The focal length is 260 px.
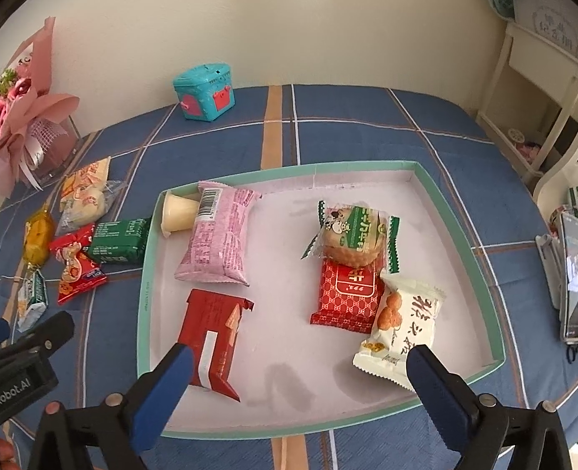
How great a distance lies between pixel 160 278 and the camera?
0.716ft

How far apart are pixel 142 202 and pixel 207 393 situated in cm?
23.7

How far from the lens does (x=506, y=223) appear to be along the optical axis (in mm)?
246

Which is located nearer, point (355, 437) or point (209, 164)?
point (355, 437)

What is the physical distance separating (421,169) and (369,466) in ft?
0.955

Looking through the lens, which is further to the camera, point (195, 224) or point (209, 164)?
point (209, 164)

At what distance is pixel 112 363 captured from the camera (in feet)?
0.571

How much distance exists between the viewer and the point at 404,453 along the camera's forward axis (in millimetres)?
125

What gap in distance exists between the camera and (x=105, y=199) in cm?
26.2

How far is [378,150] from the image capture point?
312mm

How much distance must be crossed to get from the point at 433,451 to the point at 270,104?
498 mm

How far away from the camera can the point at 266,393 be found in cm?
16.2

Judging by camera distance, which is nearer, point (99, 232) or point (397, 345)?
point (397, 345)

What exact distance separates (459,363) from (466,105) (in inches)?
23.25

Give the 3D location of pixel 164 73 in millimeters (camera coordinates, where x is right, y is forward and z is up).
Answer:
(-248, 394, 334)

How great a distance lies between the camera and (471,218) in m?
0.250

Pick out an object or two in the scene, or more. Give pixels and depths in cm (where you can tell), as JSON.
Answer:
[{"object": "phone", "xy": [576, 276]}, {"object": "tray", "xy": [444, 212], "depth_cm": 22.7}, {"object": "red pack", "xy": [212, 334], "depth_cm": 16.5}, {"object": "white pack", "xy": [408, 328], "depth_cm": 16.1}]

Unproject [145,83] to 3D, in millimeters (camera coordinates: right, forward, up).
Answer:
(-293, 402, 324)
